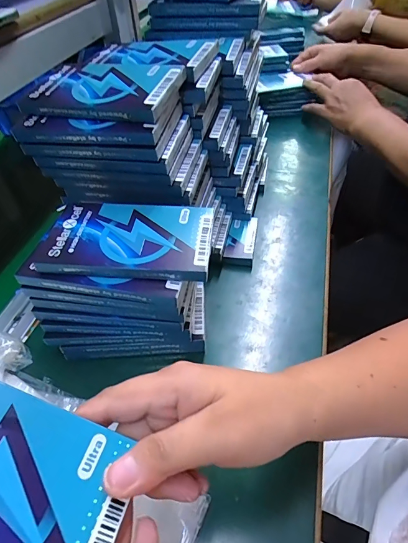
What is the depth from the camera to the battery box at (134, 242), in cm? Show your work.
Edges: (40, 241), (210, 250)
True size across the line of sight ≈ 14.1 cm
Apparent size = sqrt((210 - 40)^2 + (250 - 241)^2) = 170 px
Focal length ≈ 360 px
Distance from the camera = focal length * true size / apparent size = 360 * 14.1 / 170 = 29.9 cm
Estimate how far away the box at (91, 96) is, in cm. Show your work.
Edges: (18, 100), (165, 108)
True size across the line of sight ≈ 13.4 cm
Apparent size = sqrt((165 - 18)^2 + (108 - 100)^2) = 147 px
Distance from the camera = focal length * true size / apparent size = 360 * 13.4 / 147 = 32.8 cm
